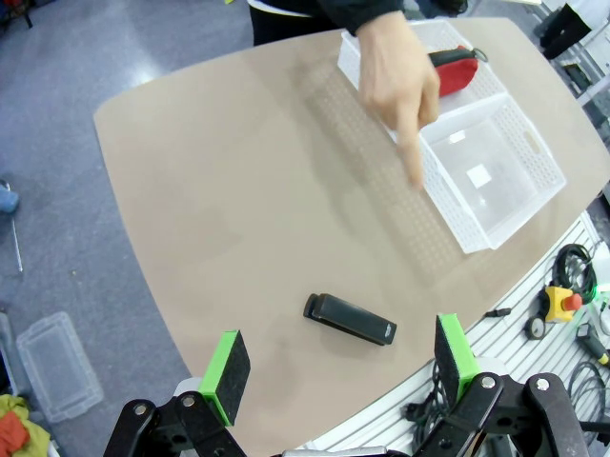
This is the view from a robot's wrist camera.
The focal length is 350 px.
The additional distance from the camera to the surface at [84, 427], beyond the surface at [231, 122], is 0.537 m.
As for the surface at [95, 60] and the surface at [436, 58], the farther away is the surface at [95, 60].
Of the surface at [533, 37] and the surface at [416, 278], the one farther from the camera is the surface at [533, 37].
